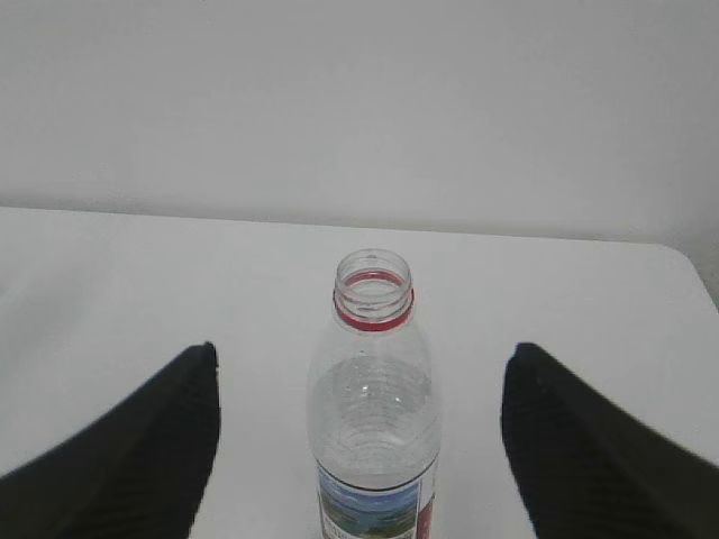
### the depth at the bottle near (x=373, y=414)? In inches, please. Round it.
Around 9 in.

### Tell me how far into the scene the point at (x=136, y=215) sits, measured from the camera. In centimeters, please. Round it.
Roughly 63 cm from the viewpoint.

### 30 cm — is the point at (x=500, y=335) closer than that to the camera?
No

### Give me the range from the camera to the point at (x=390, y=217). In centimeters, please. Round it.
The point at (x=390, y=217) sits about 60 cm away.

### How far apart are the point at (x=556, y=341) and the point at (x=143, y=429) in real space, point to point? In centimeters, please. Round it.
Looks like 43 cm.

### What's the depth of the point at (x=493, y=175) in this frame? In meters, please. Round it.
Around 0.55 m.

